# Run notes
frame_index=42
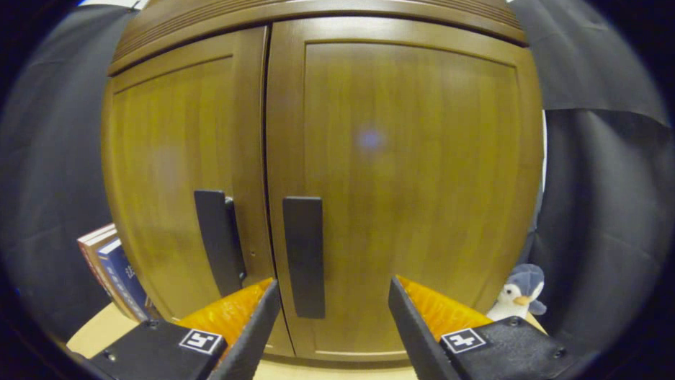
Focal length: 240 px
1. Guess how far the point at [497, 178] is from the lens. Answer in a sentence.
That's 17.7 cm.
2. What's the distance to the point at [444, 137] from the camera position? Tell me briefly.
Looks like 17.1 cm.
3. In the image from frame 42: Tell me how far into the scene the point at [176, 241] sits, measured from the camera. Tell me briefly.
About 22.0 cm from the camera.
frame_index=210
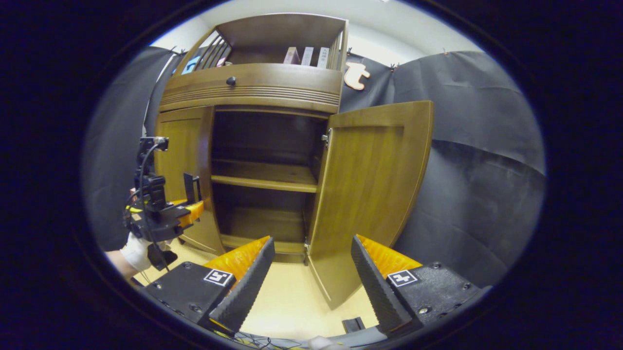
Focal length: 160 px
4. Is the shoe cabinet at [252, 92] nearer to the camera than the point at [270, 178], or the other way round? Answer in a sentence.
The shoe cabinet at [252, 92] is closest.
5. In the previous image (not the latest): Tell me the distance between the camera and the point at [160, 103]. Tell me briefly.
Estimated at 17.9 cm.
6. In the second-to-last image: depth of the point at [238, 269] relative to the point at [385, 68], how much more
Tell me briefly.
Estimated 2.7 cm.
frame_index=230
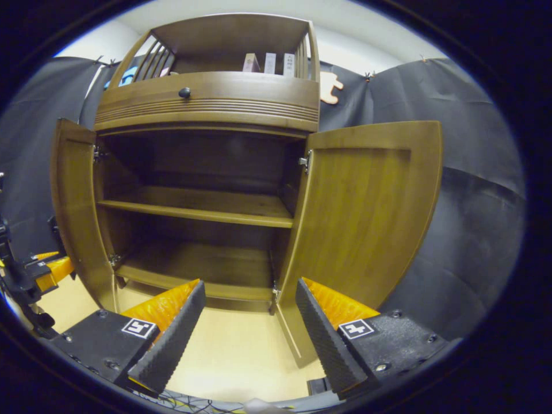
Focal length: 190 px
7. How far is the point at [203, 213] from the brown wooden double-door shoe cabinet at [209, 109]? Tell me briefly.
Straight line: 25.3 cm.
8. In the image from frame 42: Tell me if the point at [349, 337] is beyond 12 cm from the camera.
yep
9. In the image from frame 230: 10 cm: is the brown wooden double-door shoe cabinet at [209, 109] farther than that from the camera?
yep
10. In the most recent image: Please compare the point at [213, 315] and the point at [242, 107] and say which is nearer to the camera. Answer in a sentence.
I'd say the point at [242, 107].
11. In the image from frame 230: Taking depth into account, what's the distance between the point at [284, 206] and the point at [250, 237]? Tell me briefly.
Approximately 29.9 cm.
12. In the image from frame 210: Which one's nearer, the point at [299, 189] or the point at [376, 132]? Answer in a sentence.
The point at [376, 132] is nearer the lens.
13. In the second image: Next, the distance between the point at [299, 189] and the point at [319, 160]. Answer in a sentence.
The distance is about 11.8 cm.
